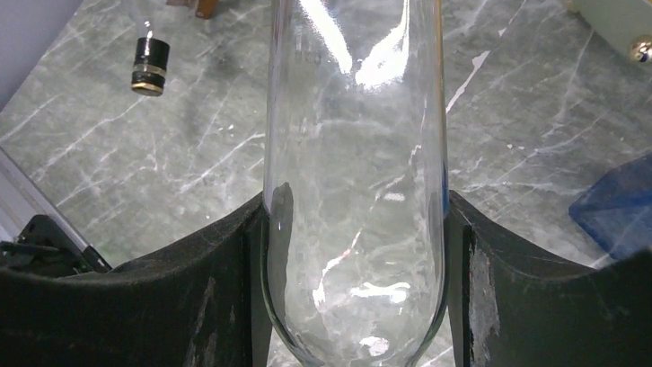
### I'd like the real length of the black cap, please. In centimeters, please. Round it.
6 centimeters

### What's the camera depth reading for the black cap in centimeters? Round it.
38 centimeters

